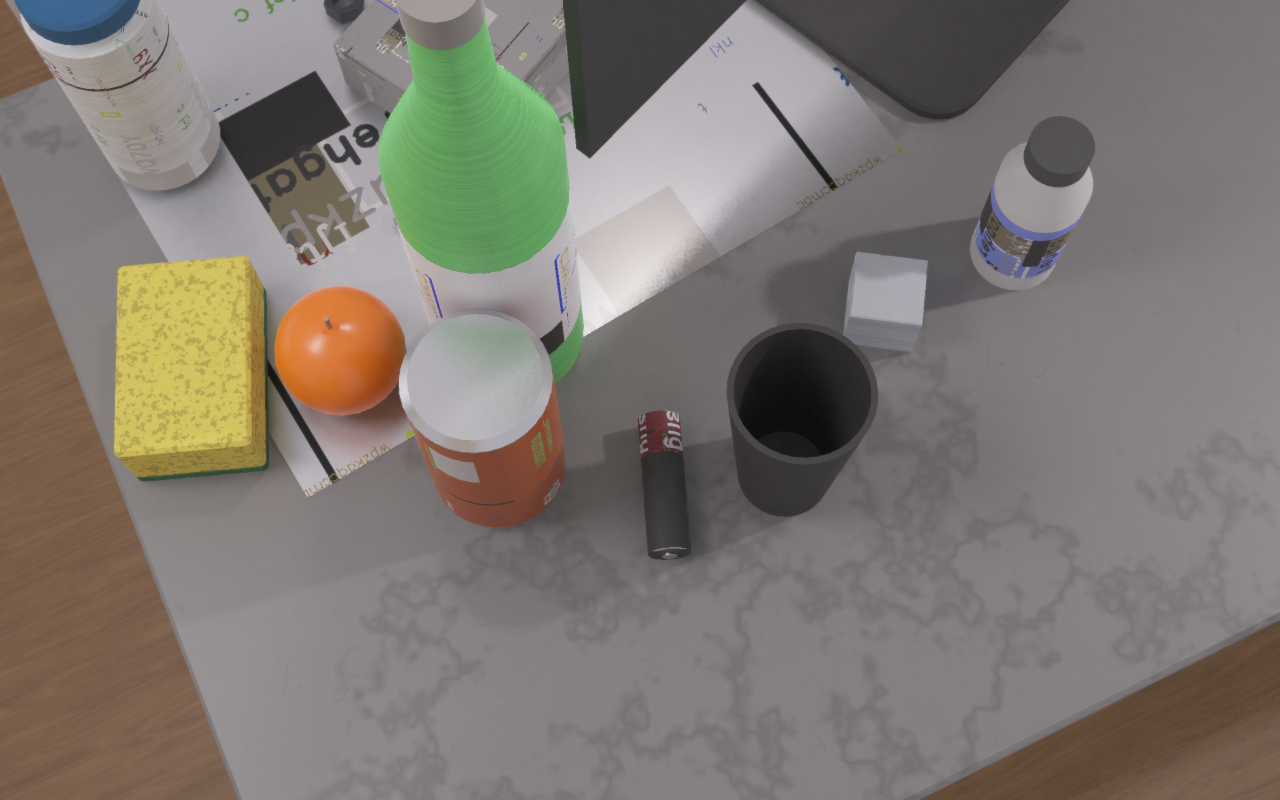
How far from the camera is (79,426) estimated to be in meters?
1.718

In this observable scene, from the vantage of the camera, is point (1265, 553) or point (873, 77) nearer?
point (1265, 553)

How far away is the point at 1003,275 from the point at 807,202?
109 mm

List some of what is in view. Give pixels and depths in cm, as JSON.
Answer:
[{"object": "battery", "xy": [664, 485], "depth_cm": 79.6}]

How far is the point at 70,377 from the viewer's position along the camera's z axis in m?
1.737

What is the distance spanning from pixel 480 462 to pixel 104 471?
110.0cm

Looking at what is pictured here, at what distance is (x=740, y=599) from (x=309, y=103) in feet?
1.167

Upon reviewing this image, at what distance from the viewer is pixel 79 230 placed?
2.854ft

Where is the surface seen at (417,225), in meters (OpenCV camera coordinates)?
(-0.089, -0.070, 0.666)

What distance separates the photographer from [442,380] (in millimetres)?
707

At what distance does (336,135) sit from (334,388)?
17.0cm

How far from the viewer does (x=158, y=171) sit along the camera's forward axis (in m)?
0.852

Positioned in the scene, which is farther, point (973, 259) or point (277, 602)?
point (973, 259)

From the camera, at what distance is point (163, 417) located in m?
0.788

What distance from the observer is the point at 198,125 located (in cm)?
84.6

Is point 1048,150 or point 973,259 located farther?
point 973,259

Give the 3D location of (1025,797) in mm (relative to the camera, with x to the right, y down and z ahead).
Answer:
(367, 378, 1577)

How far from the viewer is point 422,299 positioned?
0.766 meters
